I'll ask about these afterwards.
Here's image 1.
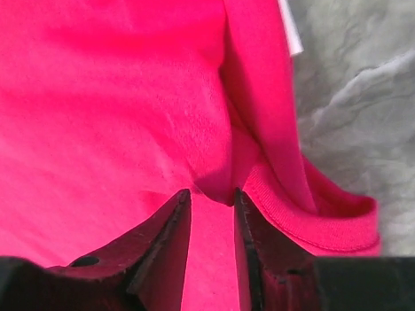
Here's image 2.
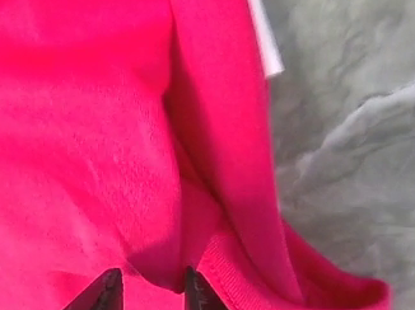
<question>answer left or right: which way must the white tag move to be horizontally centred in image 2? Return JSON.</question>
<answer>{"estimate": "left"}</answer>
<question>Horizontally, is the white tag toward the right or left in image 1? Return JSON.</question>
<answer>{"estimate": "right"}</answer>
